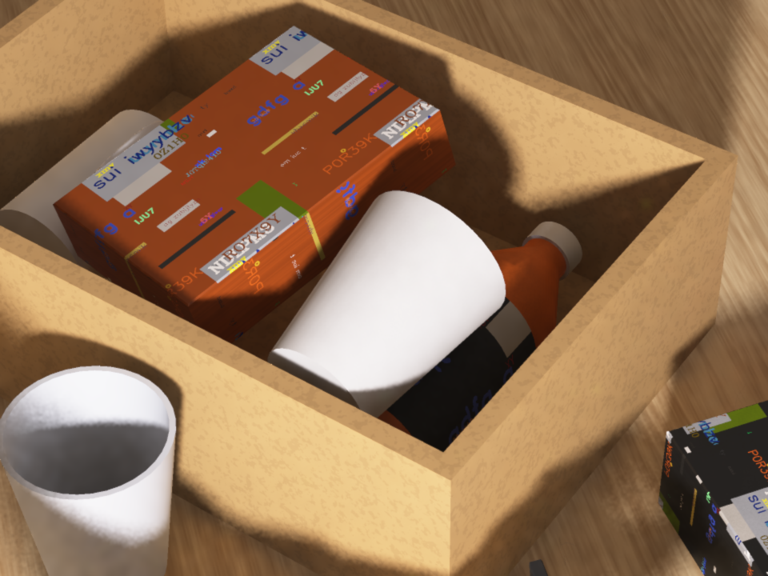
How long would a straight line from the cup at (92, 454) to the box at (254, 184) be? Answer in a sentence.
The cup at (92, 454) and the box at (254, 184) are 15.6 cm apart.
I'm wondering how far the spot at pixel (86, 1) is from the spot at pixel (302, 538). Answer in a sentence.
The Euclidean distance from the spot at pixel (302, 538) to the spot at pixel (86, 1) measures 35.0 cm.
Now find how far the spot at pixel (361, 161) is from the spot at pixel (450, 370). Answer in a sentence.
The actual distance between the spot at pixel (450, 370) and the spot at pixel (361, 161) is close to 11.3 cm.
